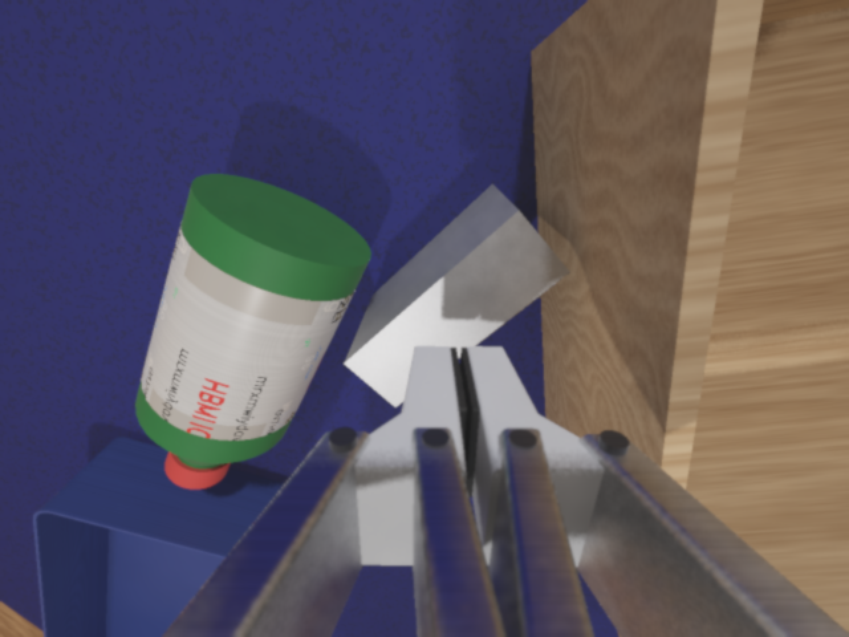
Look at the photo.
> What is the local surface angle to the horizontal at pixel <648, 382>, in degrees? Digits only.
90
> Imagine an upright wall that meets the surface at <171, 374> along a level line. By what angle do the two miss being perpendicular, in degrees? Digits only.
22
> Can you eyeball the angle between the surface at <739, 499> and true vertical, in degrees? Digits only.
0
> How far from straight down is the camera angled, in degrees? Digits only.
25
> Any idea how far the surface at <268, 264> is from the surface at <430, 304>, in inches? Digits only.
2
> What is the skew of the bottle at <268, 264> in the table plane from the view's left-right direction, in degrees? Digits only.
62
